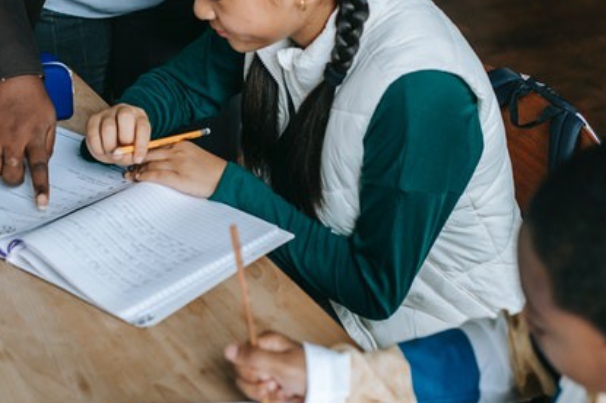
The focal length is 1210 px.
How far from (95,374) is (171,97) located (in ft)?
2.32

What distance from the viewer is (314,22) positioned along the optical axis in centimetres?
156

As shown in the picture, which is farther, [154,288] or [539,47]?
[539,47]

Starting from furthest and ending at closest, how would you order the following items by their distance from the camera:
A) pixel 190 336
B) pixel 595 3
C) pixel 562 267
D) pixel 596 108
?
pixel 595 3 > pixel 596 108 > pixel 190 336 > pixel 562 267

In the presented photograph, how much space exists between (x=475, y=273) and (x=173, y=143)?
44 centimetres

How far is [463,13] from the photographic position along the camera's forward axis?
4141mm

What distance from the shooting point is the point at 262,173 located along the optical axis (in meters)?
1.79

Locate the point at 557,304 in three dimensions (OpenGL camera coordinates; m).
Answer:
(0.21, -0.08, -0.99)

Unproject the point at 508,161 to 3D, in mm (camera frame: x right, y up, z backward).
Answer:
(272, 53, -1601)

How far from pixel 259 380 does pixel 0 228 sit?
44cm

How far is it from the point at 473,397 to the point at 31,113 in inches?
28.3

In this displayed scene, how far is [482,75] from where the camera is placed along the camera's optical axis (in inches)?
59.8

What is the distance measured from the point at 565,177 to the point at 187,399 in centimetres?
45

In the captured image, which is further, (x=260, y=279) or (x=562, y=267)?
(x=260, y=279)

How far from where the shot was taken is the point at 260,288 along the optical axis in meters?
1.36

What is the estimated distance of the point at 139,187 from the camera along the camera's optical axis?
1505 millimetres

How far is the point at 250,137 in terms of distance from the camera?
5.87 feet

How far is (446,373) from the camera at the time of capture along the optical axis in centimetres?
121

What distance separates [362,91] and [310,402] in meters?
0.48

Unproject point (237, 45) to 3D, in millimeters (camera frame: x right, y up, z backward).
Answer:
(-85, 201, -1562)

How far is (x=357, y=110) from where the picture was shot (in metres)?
1.50

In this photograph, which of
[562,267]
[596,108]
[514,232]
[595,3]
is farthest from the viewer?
[595,3]
